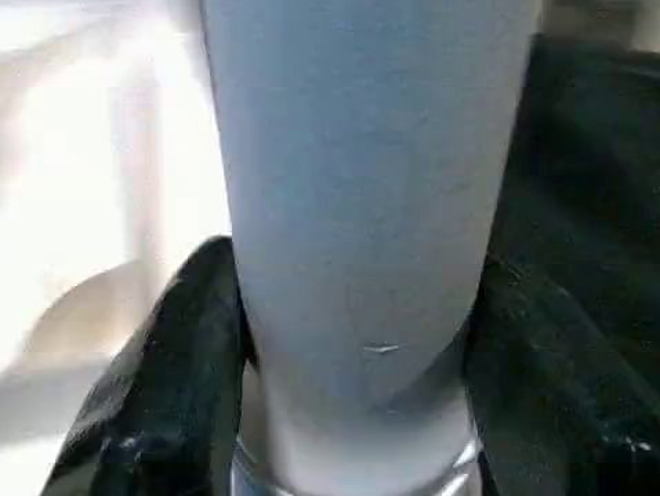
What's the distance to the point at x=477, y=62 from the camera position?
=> 5.2 centimeters
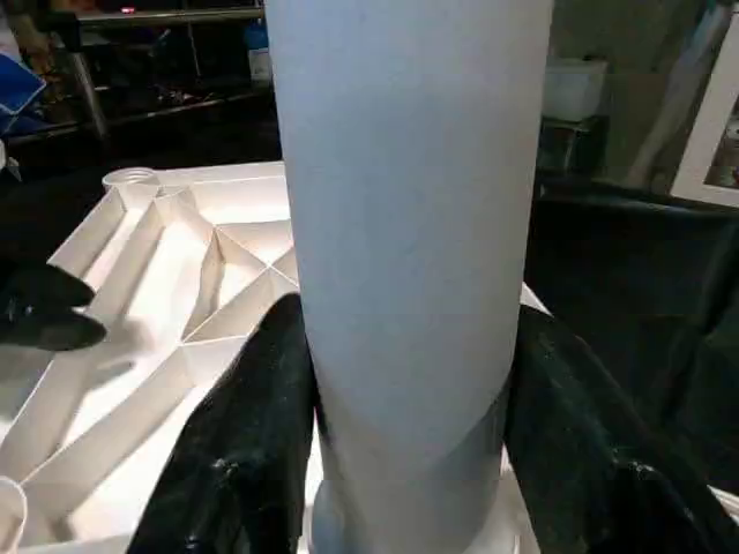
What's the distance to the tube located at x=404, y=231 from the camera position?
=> 5.4 centimeters
